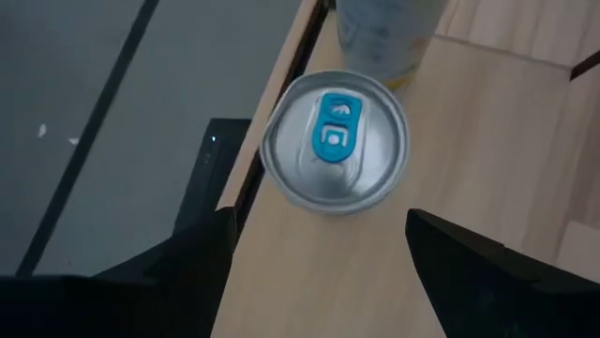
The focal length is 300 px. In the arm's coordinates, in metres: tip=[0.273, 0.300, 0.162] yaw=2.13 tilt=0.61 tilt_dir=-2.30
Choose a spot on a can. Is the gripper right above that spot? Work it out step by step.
Can: pixel (334, 145)
Going straight down, the gripper lands at: (329, 224)
Gap right in the image ≈ 0.004 m
Gap up in the image ≈ 0.025 m
Image right, in the arm's axes = (cos(yaw), sin(yaw)) = (cos(2.13), sin(2.13)) = (-0.531, 0.848)
Image up, in the arm's axes = (-sin(yaw), cos(yaw)) = (-0.848, -0.531)
Move = gap right × image right + gap up × image up = 0.004 × (-0.531, 0.848) + 0.025 × (-0.848, -0.531) = (-0.023, -0.010) m
Target = tip + move = (0.273, 0.300) + (-0.023, -0.010) = (0.250, 0.290) m
Distance to move = √((-0.023)² + (-0.010)²) = 0.025 m
Lined up (within 0.02 m)? 0.025 ≥ 0.02, so no
